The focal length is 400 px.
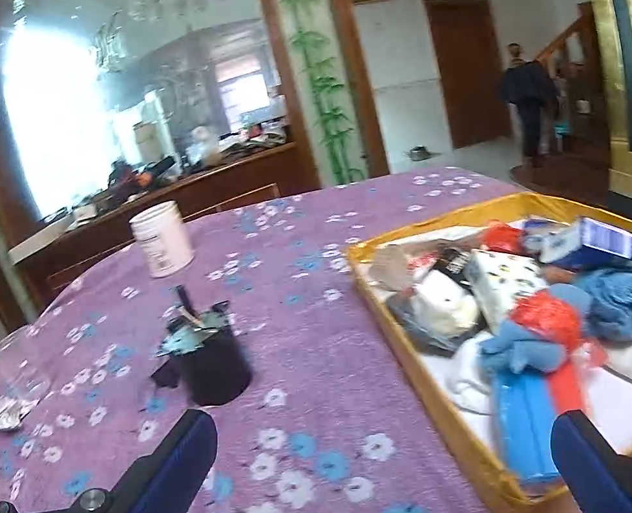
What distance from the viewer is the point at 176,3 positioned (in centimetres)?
122.2

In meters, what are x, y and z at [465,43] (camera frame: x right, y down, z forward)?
(1.772, -2.790, 4.314)

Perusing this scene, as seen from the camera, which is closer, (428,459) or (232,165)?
(428,459)

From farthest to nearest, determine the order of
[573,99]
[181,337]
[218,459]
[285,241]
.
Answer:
[573,99] → [285,241] → [181,337] → [218,459]

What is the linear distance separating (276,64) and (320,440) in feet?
4.167

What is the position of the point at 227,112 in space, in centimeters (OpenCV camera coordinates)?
(-34.1, -53.7, 139.3)

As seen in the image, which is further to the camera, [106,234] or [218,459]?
[106,234]

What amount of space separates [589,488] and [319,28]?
1551mm

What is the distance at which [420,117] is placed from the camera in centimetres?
459.5

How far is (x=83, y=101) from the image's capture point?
4.348ft

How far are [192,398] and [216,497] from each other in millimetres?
106

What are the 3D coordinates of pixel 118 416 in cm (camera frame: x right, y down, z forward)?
(-18.7, 13.8, 31.1)

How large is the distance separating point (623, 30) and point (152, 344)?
91.42 inches

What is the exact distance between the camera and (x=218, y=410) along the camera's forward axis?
286 mm

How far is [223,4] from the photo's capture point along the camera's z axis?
49.11 inches

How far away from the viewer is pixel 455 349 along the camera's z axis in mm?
245

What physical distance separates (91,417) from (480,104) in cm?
530.0

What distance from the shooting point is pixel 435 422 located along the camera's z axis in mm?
200

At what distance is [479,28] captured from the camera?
4240 millimetres

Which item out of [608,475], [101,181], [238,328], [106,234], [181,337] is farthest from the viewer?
[101,181]

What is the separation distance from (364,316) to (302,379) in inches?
3.33

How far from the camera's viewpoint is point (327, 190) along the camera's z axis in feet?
2.610

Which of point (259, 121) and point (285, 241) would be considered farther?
point (259, 121)
